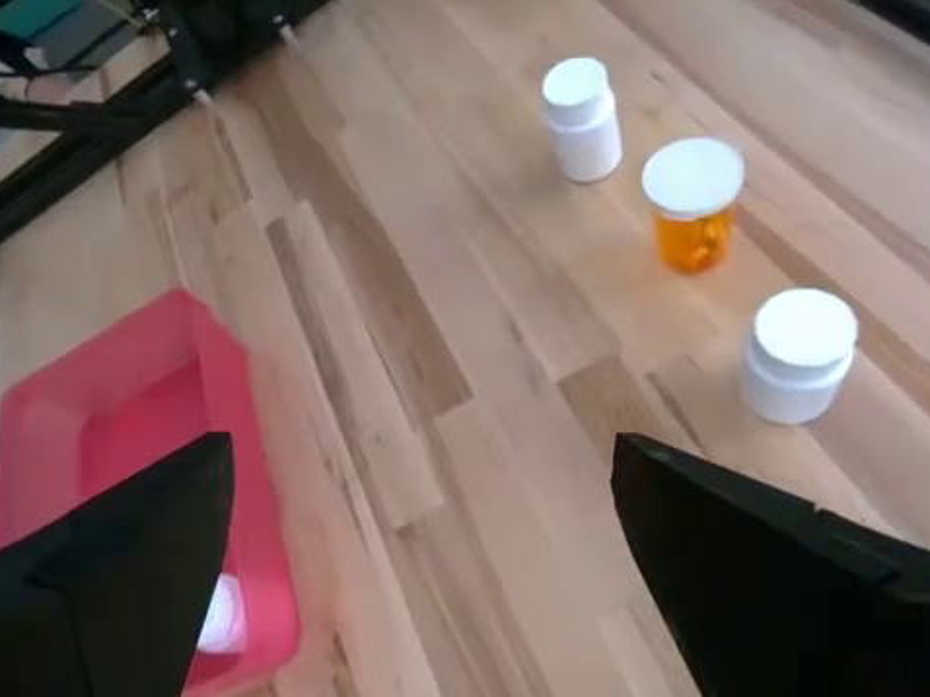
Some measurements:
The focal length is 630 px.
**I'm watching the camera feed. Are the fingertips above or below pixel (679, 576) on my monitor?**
Above.

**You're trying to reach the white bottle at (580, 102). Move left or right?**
Right.

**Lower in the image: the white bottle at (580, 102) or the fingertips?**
The fingertips.

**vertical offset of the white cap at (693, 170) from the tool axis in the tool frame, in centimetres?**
2.8 cm up.

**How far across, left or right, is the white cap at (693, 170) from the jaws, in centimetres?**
14.8 cm to the right.

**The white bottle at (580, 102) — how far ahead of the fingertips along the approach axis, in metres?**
0.283 m.

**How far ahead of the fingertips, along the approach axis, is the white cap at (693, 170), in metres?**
0.227 m.

